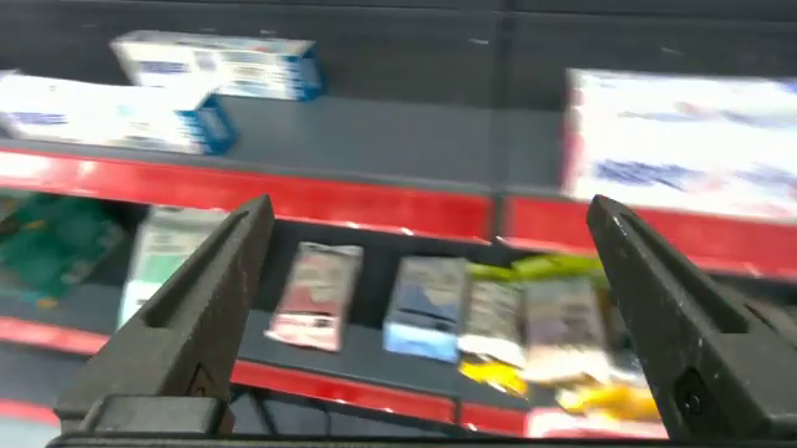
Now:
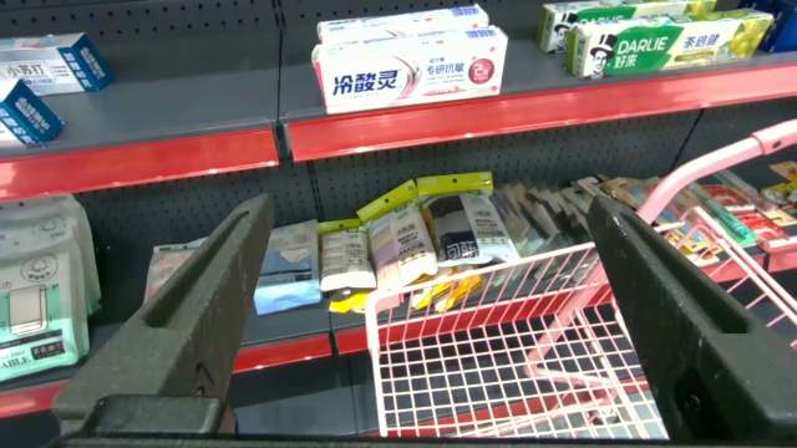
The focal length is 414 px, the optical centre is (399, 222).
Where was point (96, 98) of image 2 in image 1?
[301, 110]
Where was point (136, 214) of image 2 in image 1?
hidden
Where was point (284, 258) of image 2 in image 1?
[428, 298]
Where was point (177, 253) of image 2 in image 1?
[322, 255]
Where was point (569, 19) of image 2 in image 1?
out of view
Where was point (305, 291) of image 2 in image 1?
[442, 343]
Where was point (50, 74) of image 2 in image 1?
[267, 79]
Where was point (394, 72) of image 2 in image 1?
[688, 169]
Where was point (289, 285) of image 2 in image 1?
[427, 331]
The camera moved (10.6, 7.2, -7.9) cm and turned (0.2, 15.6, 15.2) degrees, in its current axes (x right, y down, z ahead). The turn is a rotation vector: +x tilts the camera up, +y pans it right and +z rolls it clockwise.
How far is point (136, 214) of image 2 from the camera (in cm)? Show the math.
Match in image 1: hidden, so can't triangulate
Estimated depth ≈ 81.3 cm
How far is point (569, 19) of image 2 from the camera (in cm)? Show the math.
Match in image 1: out of view, so can't triangulate
Estimated depth ≈ 51.2 cm
